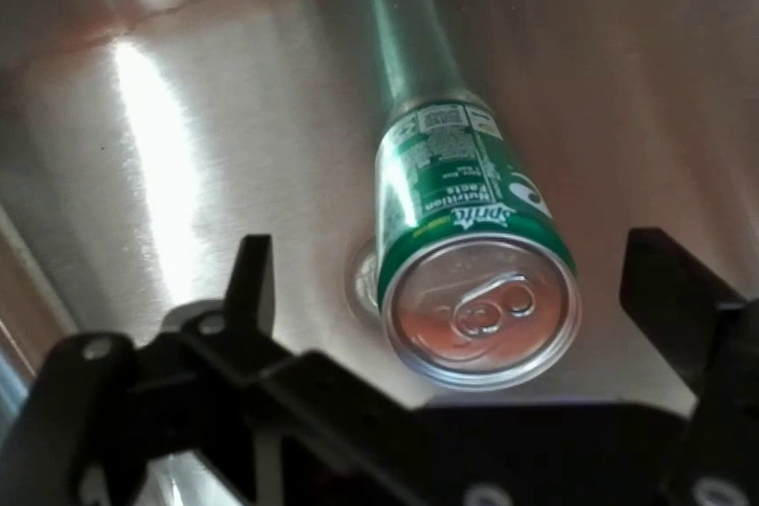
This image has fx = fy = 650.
Measured side to side, is the can larger than 8 cm?
1: Yes 2: No
2
From this vantage point, how far off is the can?
1: 7.9 cm 2: 16.9 cm
2
